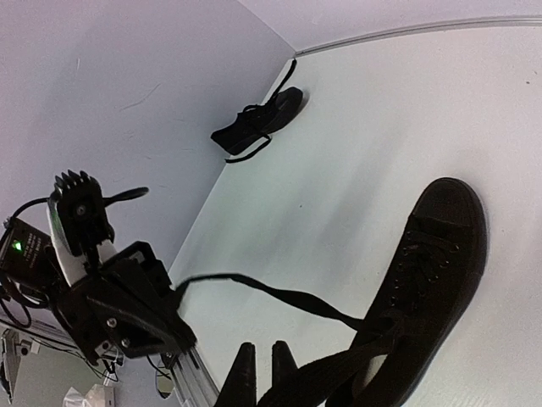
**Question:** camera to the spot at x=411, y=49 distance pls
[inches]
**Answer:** ~16.2 in

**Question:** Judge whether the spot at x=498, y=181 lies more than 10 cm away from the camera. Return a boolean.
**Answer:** true

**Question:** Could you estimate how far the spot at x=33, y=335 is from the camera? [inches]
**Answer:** ~22.9 in

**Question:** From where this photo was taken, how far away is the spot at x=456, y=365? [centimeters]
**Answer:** ~19.9 cm

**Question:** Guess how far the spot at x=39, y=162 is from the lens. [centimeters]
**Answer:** ~53.4 cm

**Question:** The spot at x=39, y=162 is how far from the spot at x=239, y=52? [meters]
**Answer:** ~0.576 m

